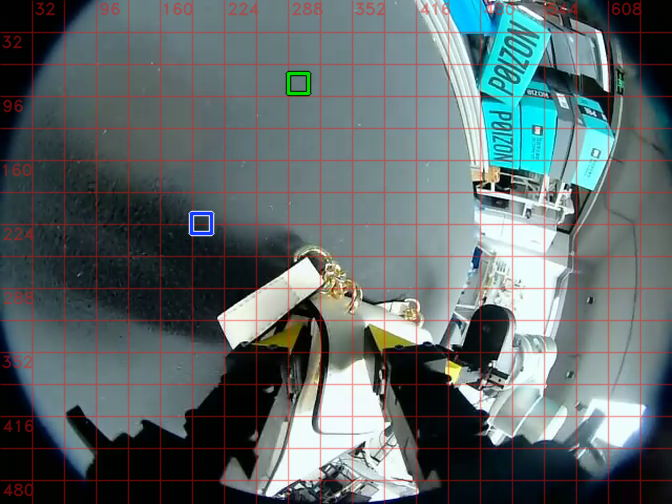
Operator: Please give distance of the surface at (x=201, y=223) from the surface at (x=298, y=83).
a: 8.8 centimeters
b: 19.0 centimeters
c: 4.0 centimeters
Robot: a: 8.8 centimeters
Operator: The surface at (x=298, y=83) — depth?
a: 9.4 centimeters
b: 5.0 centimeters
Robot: a: 9.4 centimeters
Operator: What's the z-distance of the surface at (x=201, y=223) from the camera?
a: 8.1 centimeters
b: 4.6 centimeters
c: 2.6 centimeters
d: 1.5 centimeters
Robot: a: 8.1 centimeters
